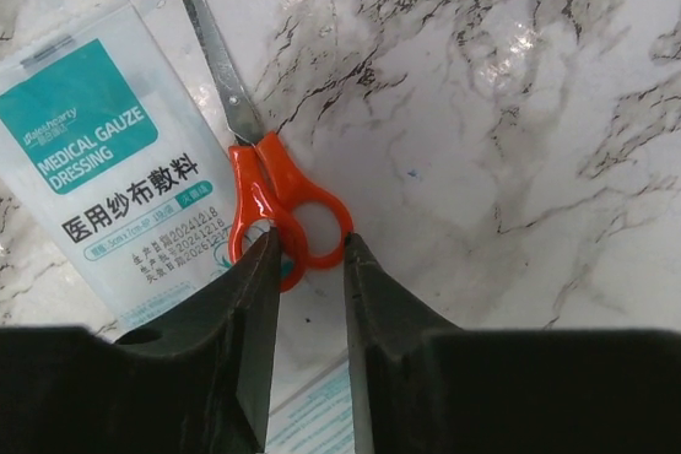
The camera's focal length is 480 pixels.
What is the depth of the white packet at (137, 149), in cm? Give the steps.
Physical span ≈ 5.9 cm
Endpoints: (34, 216), (197, 111)
Span in the image = sqrt((197 - 34)^2 + (216 - 111)^2) = 194 px
Depth = focal length * physical span / span in the image = 480 * 5.9 / 194 = 14.6 cm
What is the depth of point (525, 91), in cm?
14.6
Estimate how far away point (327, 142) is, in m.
0.146
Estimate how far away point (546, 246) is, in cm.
15.9
